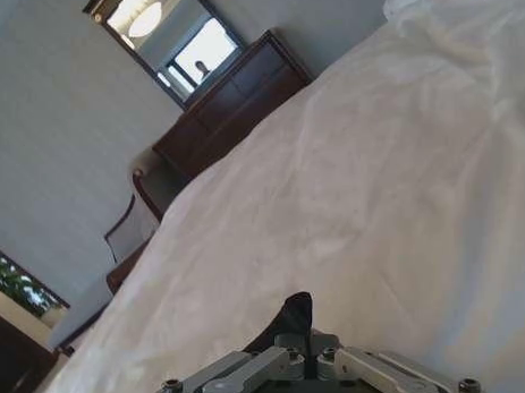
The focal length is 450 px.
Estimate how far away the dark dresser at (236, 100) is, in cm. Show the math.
True size ≈ 115.1 cm
Opposite edges: (167, 161), (290, 54)
Size in pixels = sqrt((290 - 167)^2 + (161 - 54)^2) = 163 px
Depth = focal length * true size / size in pixels = 450 * 115.1 / 163 = 317.8 cm
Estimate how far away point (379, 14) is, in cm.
311.7
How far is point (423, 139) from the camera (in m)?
0.457
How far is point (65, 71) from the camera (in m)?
3.451
